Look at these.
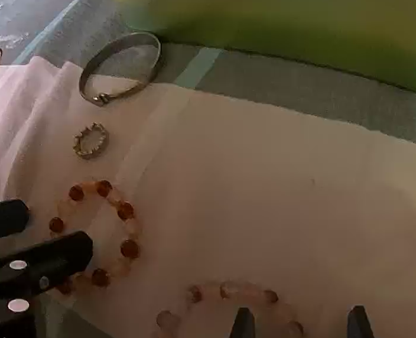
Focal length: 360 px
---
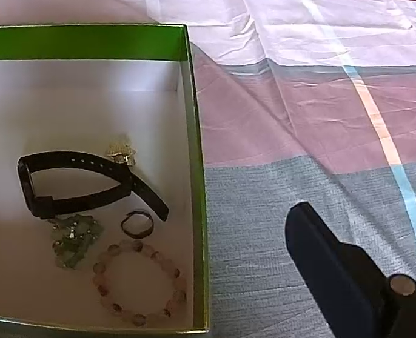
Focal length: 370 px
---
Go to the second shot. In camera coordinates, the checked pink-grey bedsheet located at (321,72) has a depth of 0.361 m.
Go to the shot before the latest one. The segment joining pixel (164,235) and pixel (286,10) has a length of 0.124 m.
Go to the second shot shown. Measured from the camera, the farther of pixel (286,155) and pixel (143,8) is pixel (143,8).
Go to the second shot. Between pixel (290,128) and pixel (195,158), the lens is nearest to pixel (195,158).
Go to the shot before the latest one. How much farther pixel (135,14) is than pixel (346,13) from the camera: 0.077 m.
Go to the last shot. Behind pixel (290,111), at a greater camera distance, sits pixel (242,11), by 0.067 m.
